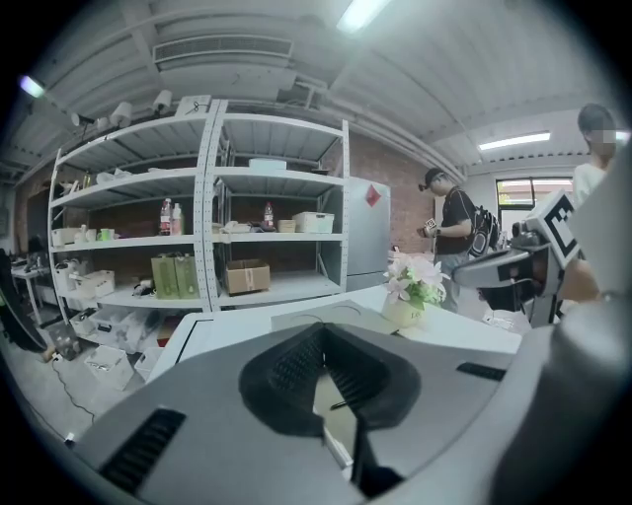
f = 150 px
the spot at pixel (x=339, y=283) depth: 47 in
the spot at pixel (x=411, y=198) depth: 91 in
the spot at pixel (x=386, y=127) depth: 62 in
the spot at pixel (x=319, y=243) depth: 65 in
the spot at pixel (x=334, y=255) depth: 51 in
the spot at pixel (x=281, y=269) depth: 63 in
